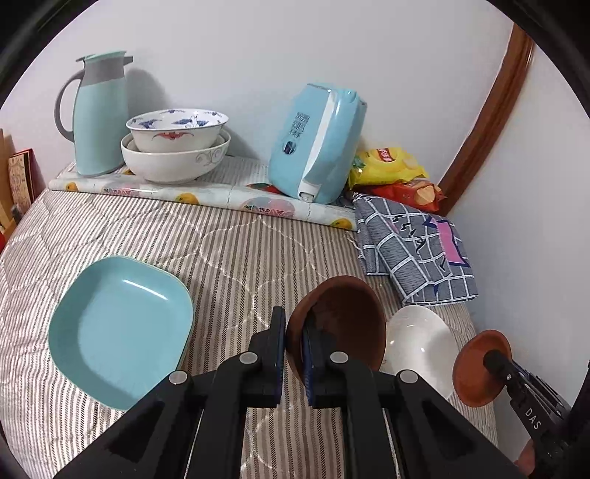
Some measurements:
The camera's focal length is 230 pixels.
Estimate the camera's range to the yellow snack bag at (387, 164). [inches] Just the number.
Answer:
16.0
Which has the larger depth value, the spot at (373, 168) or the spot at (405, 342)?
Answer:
spot at (373, 168)
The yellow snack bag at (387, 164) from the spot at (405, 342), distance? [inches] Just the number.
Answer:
13.5
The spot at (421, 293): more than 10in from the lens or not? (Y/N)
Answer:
Y.
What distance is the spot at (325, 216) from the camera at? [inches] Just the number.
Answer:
13.9
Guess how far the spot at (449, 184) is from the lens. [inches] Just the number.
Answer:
20.1
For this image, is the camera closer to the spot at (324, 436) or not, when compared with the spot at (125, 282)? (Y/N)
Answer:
Y.
